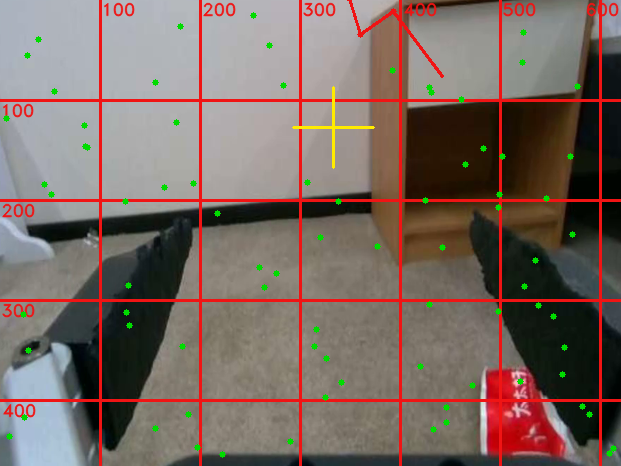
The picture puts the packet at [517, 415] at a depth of 0.428 m.
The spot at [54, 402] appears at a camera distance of 0.062 m.
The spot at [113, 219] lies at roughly 1.079 m from the camera.
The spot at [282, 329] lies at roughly 0.650 m from the camera.
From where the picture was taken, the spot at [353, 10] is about 0.943 m away.
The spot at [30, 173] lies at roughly 1.031 m from the camera.
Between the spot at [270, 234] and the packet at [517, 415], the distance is 0.716 m.
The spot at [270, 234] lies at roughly 1.015 m from the camera.
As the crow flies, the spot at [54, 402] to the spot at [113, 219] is 1.172 m.
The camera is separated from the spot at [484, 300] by 0.682 m.
